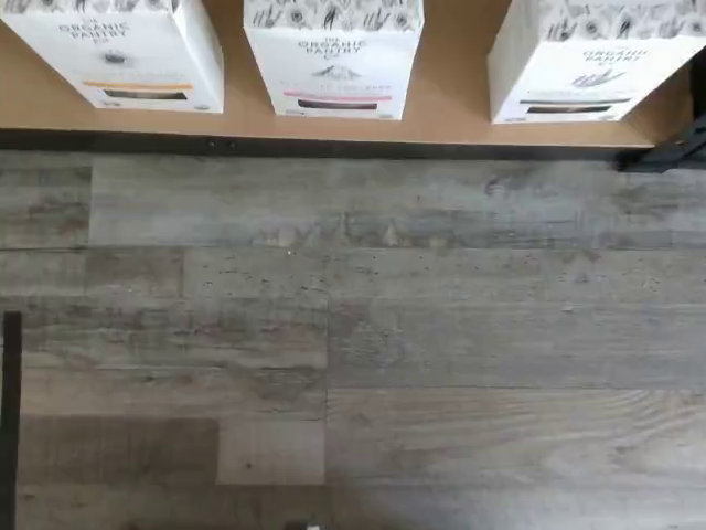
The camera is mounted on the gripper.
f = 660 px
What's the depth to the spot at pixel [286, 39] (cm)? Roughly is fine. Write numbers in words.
Forty-seven centimetres
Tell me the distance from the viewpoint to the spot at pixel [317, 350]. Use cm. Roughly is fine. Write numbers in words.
Sixty-eight centimetres
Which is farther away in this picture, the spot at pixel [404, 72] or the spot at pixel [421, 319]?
The spot at pixel [421, 319]
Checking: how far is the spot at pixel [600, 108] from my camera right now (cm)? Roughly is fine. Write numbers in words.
Fifty-nine centimetres
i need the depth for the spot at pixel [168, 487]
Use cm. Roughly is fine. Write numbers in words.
Sixty-six centimetres
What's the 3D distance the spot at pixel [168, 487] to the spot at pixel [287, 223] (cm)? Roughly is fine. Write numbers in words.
Twenty-nine centimetres
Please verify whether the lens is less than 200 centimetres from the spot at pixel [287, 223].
Yes
